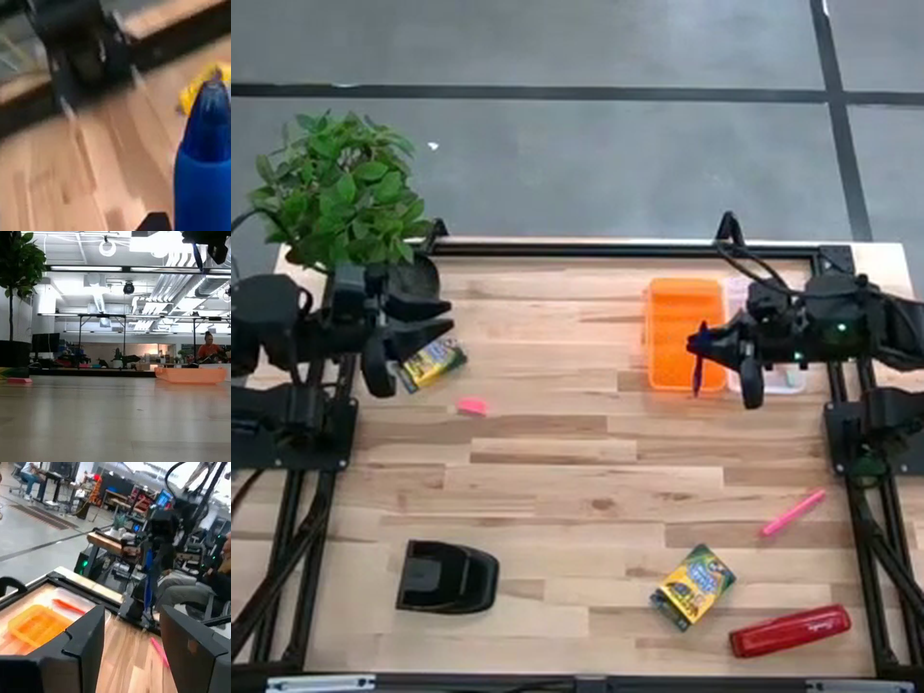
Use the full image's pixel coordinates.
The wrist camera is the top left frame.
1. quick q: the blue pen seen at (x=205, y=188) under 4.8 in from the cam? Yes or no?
Yes
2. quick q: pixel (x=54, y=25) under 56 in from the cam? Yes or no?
Yes
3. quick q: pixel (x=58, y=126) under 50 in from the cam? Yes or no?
Yes
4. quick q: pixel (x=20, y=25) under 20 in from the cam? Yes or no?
No
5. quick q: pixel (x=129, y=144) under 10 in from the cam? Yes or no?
No
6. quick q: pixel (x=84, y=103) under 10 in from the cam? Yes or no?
No
